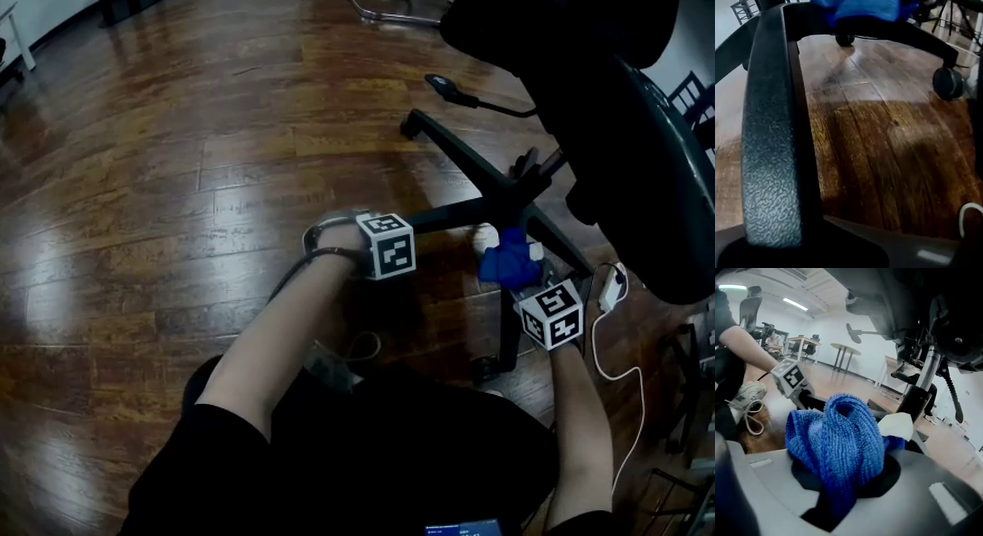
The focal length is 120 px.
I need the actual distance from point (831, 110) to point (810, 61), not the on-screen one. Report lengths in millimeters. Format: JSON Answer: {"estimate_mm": 252}
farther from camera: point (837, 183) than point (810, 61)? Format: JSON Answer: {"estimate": false}
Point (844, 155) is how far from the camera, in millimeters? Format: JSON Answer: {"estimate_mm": 165}
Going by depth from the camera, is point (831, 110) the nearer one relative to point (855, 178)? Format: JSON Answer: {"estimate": false}
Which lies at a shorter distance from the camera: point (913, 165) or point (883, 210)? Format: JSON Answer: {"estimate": "point (883, 210)"}
